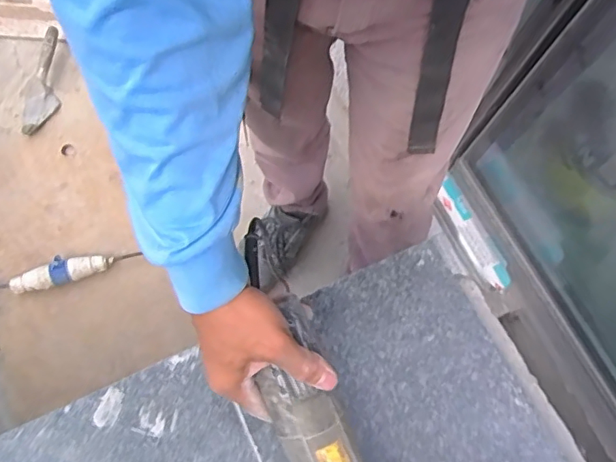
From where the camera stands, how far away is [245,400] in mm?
422

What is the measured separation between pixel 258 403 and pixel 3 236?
0.99 m

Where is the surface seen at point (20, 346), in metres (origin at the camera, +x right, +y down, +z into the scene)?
(-0.609, 0.245, 1.075)

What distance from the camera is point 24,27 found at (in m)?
1.30

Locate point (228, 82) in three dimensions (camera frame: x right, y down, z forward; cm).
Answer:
(-5.1, -9.5, 33.6)

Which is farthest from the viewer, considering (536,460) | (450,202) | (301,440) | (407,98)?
(450,202)

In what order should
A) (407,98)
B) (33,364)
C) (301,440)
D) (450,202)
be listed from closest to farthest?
(301,440) < (407,98) < (450,202) < (33,364)

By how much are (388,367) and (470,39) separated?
0.32 metres

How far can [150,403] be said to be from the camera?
49.9cm

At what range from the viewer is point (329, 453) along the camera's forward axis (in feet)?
1.37

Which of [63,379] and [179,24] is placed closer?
[179,24]

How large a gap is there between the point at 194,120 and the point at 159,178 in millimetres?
45

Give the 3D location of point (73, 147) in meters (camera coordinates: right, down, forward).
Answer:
(-0.564, -0.200, 1.223)

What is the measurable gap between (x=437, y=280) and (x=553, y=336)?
50.2cm

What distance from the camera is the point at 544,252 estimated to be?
0.95m

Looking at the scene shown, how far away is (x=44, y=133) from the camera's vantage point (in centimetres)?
123.0

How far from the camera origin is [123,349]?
108.3cm

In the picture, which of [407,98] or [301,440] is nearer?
[301,440]

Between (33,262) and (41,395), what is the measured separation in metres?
0.29

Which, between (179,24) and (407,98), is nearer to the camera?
(179,24)

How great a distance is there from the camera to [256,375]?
42.1 centimetres

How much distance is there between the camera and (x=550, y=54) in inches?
27.31

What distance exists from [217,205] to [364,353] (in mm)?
249
